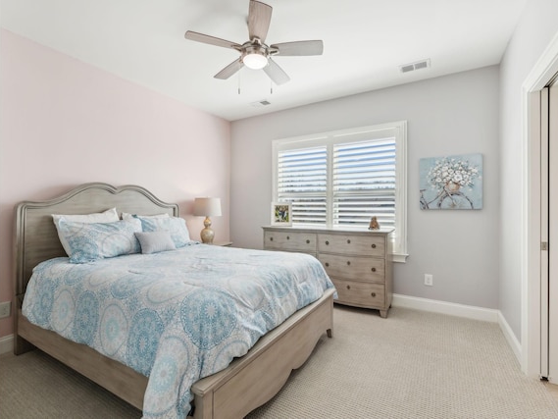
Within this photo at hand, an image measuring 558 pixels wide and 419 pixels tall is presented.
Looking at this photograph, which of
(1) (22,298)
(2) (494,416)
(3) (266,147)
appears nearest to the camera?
(2) (494,416)

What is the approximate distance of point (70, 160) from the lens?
2983mm

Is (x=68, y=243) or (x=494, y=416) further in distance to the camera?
(x=68, y=243)

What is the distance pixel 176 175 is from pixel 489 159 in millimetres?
3726

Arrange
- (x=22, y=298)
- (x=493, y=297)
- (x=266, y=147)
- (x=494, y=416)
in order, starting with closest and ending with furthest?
(x=494, y=416), (x=22, y=298), (x=493, y=297), (x=266, y=147)

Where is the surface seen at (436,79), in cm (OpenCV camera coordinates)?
(179, -147, 344)

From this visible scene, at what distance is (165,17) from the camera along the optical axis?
2.39 metres

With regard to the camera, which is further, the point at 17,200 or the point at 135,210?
the point at 135,210

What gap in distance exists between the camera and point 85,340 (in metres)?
1.85

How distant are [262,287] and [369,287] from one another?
1.85 metres

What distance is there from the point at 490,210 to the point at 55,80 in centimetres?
452

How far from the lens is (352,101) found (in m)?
3.96

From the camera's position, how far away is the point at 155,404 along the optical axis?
4.30 ft

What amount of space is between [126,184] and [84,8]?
1.74 meters

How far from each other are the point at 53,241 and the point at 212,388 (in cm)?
226

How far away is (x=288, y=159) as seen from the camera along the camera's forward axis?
4.51 meters

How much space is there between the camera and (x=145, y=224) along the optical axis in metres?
3.19

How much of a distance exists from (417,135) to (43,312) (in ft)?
12.9

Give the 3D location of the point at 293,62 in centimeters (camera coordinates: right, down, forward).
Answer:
(15, -150, 310)

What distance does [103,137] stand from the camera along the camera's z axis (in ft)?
10.7

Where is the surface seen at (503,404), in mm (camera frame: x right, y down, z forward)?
(1394, 1211, 1884)

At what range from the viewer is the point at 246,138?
193 inches

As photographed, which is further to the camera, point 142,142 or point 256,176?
point 256,176
